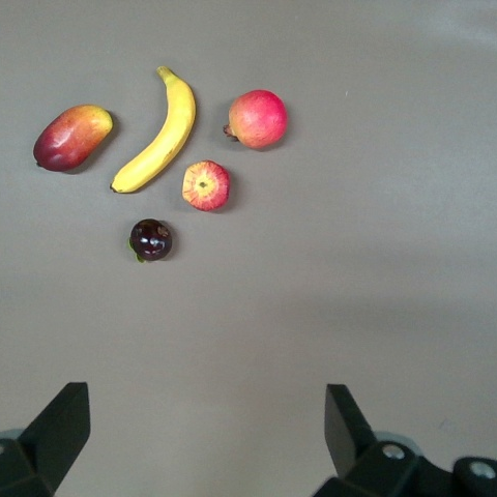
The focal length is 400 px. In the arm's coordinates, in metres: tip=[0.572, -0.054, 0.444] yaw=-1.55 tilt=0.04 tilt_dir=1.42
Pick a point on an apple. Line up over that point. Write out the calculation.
Apple: pixel (206, 185)
Going straight down, the gripper lands at: (238, 269)
Offset right in the picture: about -0.038 m
Offset up in the picture: about 0.122 m
Picture right, in the arm's axes = (cos(yaw), sin(yaw)) = (cos(-1.55), sin(-1.55)) = (0.021, -1.000)
Picture up, in the arm's axes = (-sin(yaw), cos(yaw)) = (1.000, 0.021)
Move = offset right * picture right + offset up * picture up = -0.038 * (0.021, -1.000) + 0.122 * (1.000, 0.021) = (0.121, 0.041) m
Target = tip + move = (0.572, -0.054) + (0.121, 0.041) = (0.693, -0.013) m
Distance to move = sqrt(0.121^2 + 0.041^2) = 0.128 m
Lined up already (within 0.02 m)? 0.128 >= 0.02, so no
